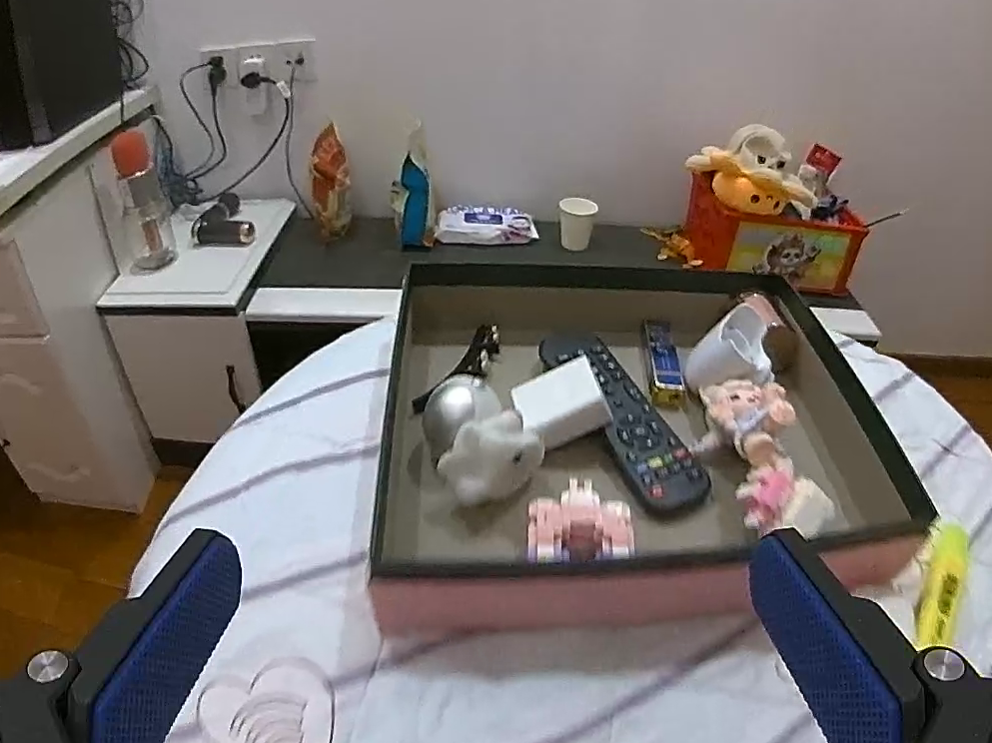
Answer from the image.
Question: Is the black remote the wrong answer to 'which is more to the right in this image, the black remote or the white toy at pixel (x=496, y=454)?'
Answer: No

Question: If the black remote should be pushed toward the white toy, do the fingers go on its right or left side in the camera image?
Answer: Right

